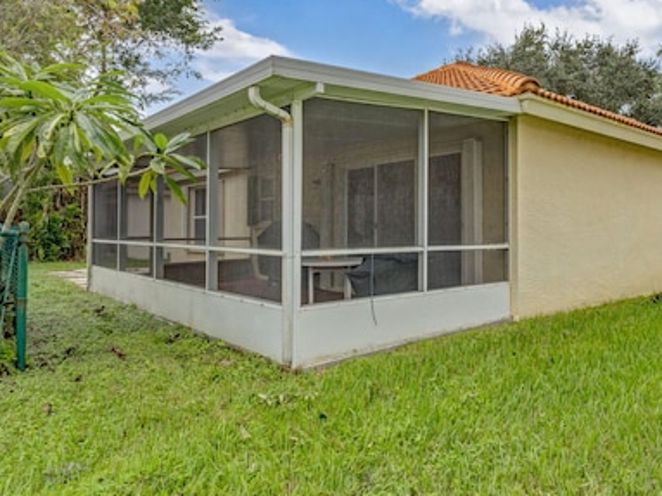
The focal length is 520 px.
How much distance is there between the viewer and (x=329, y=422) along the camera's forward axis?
3627mm

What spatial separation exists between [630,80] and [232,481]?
22.3m

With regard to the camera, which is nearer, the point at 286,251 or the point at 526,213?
the point at 286,251

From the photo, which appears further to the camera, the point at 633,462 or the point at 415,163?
the point at 415,163

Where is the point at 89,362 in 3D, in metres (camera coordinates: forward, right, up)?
(5.46, -2.31, -1.09)

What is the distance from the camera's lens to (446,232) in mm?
6005

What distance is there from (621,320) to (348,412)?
14.7 feet

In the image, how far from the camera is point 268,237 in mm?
5424

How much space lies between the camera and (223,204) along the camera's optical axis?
20.2ft

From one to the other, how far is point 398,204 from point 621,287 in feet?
16.2

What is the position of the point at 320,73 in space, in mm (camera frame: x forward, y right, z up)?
(4563, -78, 1543)

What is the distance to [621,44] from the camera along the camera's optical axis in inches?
775

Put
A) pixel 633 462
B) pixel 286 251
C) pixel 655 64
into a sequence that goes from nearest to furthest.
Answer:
1. pixel 633 462
2. pixel 286 251
3. pixel 655 64

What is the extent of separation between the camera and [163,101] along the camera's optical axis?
1721cm

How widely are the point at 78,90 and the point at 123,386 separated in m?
2.50

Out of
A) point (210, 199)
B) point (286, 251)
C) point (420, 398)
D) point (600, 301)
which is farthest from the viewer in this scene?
point (600, 301)

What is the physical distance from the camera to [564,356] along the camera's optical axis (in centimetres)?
484

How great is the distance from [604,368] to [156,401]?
3733 mm

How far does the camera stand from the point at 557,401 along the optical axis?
374 cm

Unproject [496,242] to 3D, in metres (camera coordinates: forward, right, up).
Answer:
(6.53, 2.15, 0.07)

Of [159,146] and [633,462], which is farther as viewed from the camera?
[159,146]

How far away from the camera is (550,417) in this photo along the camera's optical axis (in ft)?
11.5

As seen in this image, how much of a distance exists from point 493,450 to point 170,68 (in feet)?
54.6
